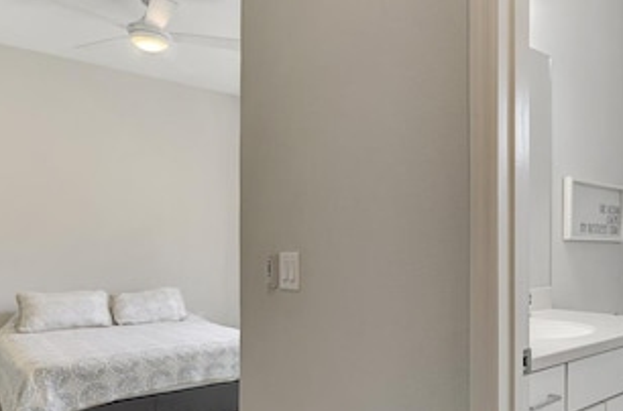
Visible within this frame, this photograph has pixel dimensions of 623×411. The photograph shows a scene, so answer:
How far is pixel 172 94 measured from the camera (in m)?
5.30

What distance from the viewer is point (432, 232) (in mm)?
1044

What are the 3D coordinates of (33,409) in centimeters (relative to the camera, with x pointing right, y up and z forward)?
(-140, -109, 288)

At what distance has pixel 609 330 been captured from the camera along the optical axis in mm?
1424

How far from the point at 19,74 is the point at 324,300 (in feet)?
13.8

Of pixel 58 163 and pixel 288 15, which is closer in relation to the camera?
pixel 288 15

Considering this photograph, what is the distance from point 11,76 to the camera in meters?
4.65

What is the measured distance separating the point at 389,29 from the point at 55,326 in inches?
150

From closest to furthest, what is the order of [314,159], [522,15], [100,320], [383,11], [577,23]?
1. [522,15]
2. [383,11]
3. [314,159]
4. [577,23]
5. [100,320]

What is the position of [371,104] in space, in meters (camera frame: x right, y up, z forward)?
(0.16, 0.24, 1.24)

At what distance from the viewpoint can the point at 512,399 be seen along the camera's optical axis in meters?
0.88

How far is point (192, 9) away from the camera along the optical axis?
3759 millimetres

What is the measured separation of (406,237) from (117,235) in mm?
4288

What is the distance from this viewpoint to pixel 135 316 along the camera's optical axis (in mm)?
4485

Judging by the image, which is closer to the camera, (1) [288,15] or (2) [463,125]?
(2) [463,125]

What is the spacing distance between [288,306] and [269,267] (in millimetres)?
144

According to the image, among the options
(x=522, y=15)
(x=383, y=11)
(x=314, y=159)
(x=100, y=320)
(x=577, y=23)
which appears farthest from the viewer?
(x=100, y=320)

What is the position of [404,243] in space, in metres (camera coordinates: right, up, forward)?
(0.22, -0.09, 1.12)

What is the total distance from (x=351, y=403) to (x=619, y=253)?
6.22 ft

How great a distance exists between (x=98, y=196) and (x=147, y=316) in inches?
46.1

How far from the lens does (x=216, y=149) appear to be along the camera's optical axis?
548 centimetres

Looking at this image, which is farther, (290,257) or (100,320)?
(100,320)

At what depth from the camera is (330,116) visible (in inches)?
54.9
